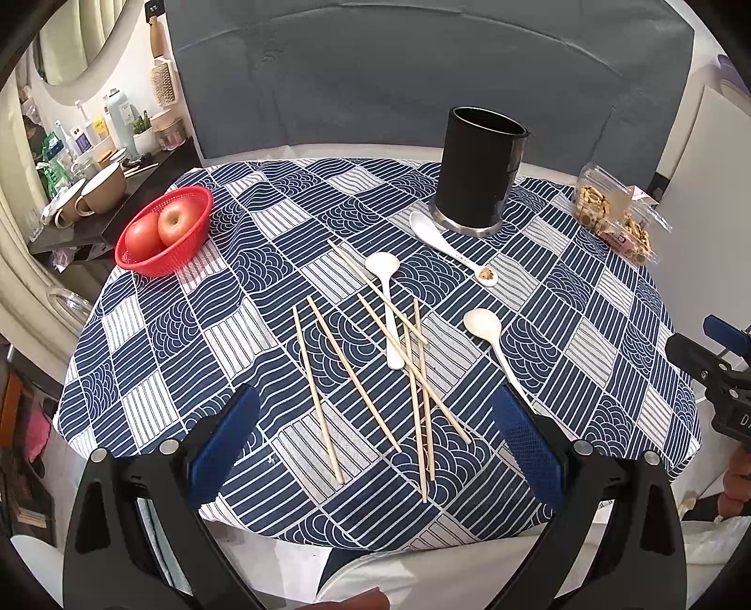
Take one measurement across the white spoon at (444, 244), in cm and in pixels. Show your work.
True size ~ 13.9 cm
Edge pixels: (409, 216), (494, 285)
Size in pixels = sqrt((494 - 409)**2 + (285 - 216)**2) = 109 px
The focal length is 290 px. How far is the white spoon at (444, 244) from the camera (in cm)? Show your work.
Distance = focal length * true size / size in pixels = 290 * 13.9 / 109 = 37.0 cm
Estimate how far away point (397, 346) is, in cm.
28.4
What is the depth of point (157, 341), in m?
0.28
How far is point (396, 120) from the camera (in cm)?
49.7
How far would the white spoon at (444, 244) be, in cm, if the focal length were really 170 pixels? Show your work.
Distance = focal length * true size / size in pixels = 170 * 13.9 / 109 = 21.7 cm
